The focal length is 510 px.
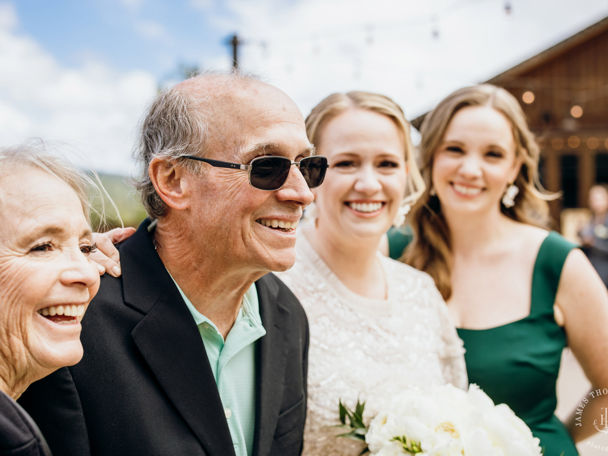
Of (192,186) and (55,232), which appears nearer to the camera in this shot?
(55,232)

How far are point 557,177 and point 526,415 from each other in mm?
18121

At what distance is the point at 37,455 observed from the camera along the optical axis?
1091mm

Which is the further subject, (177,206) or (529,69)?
(529,69)

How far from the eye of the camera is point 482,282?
3056 millimetres

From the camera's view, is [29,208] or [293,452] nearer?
[29,208]

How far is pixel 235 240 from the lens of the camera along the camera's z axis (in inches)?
69.1

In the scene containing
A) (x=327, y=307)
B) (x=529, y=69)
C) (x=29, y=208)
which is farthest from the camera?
(x=529, y=69)

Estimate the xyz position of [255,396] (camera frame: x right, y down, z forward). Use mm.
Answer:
(-184, 638, 1921)

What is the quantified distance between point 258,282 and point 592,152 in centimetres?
2013

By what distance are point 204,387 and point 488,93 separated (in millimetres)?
2391

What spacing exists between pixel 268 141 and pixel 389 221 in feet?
3.38

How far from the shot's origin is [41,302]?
1.19 meters

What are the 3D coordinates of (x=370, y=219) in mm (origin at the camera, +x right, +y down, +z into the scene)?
(326, -41, 2474)

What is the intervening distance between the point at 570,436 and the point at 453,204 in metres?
1.52

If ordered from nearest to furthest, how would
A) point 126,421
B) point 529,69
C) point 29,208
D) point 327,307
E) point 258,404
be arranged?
1. point 29,208
2. point 126,421
3. point 258,404
4. point 327,307
5. point 529,69

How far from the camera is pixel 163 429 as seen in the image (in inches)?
62.7

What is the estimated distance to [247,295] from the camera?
6.93ft

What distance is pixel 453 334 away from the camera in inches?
107

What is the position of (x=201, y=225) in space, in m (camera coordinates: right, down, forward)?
(-0.36, -0.01, 1.79)

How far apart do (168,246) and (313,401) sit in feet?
3.25

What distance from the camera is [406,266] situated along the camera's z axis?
2.94 m

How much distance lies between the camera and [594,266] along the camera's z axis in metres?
7.81
